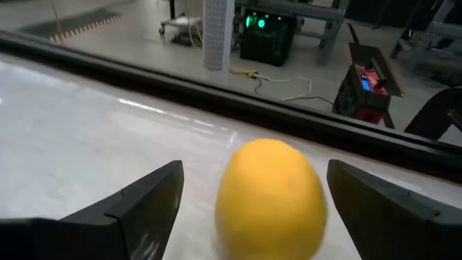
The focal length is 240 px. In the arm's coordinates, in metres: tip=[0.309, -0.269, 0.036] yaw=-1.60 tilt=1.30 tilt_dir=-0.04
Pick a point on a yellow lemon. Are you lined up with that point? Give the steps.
Yellow lemon: at (268, 198)
Where the gripper would land, going straight down: (257, 170)
Offset right in the image ≈ 0.003 m
Offset up in the image ≈ -0.015 m
Image right, in the arm's axes = (cos(yaw), sin(yaw)) = (cos(-1.60), sin(-1.60)) = (-0.029, -1.000)
Image up, in the arm's axes = (-sin(yaw), cos(yaw)) = (1.000, -0.029)
Move = offset right × image right + offset up × image up = 0.003 × (-0.029, -1.000) + (-0.015) × (1.000, -0.029) = (-0.015, -0.003) m
New position = tip + move = (0.309, -0.269) + (-0.015, -0.003) = (0.294, -0.272) m
Distance to move = √((-0.015)² + (-0.003)²) = 0.015 m
Lined up (within 0.02 m)? 0.015 < 0.02, so yes
